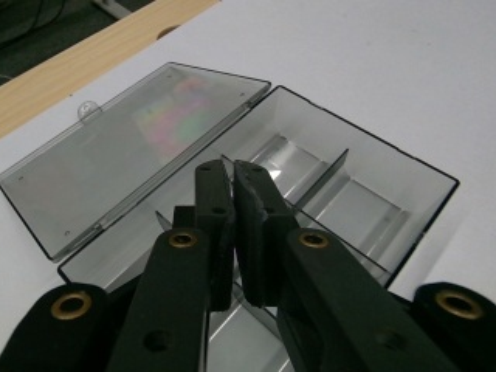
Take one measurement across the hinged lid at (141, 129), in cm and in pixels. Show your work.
Physical span: about 18.5 cm
Edge pixels: (26, 224), (213, 71)
Span in the image = sqrt((213 - 26)^2 + (224 - 71)^2) = 242 px
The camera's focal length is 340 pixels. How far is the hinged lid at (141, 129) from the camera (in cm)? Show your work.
Depth = focal length * physical span / span in the image = 340 * 18.5 / 242 = 26.0 cm
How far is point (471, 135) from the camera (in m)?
0.255
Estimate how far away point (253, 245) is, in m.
0.085
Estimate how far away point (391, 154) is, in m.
0.201
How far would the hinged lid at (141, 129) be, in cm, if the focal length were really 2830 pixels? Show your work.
Depth = focal length * physical span / span in the image = 2830 * 18.5 / 242 = 216.3 cm
